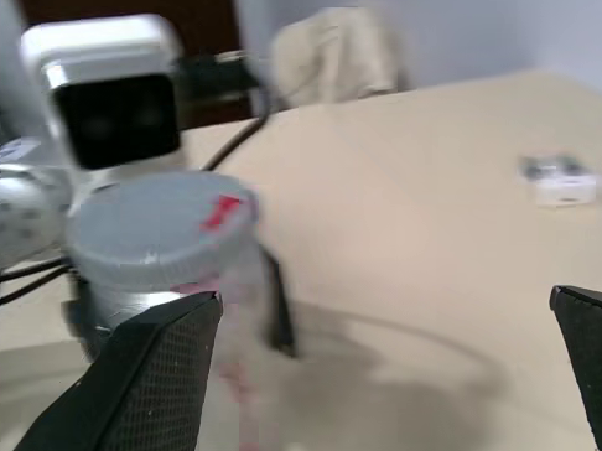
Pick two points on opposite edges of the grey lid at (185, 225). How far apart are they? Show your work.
Real span ≈ 5.4 cm
Opposite edges: (70, 254), (255, 208)
Span in the image = √((255 − 70)² + (254 − 208)²) = 191 px
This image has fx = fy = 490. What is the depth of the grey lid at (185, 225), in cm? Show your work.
Distance from the camera = focal length × real span ÷ span in the image = 490 × 5.4 ÷ 191 = 13.9 cm
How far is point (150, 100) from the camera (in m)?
0.172
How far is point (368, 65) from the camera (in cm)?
115.7
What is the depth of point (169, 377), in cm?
7.5
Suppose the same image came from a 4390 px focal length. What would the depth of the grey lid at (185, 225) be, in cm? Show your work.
Distance from the camera = focal length × real span ÷ span in the image = 4390 × 5.4 ÷ 191 = 124.1 cm
